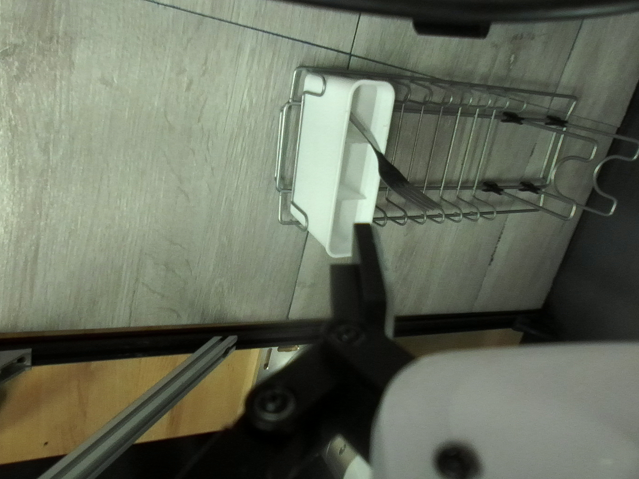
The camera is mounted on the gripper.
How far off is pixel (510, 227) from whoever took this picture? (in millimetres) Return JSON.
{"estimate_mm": 685}

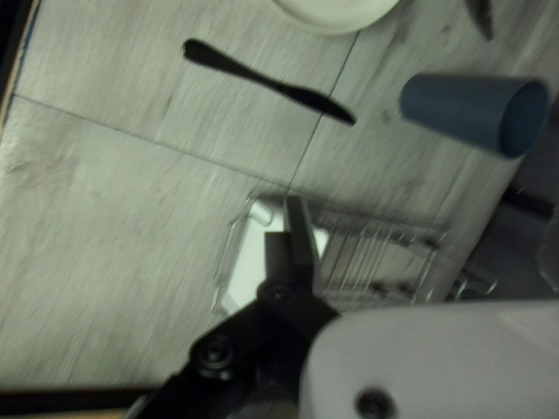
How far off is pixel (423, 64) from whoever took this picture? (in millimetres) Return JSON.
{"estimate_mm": 562}

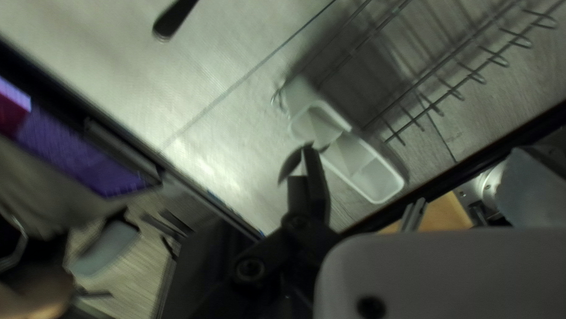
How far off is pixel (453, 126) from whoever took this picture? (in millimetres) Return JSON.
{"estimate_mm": 440}

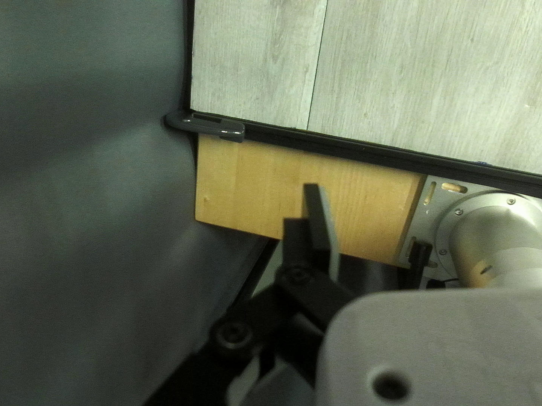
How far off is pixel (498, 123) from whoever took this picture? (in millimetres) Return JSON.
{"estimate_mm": 445}

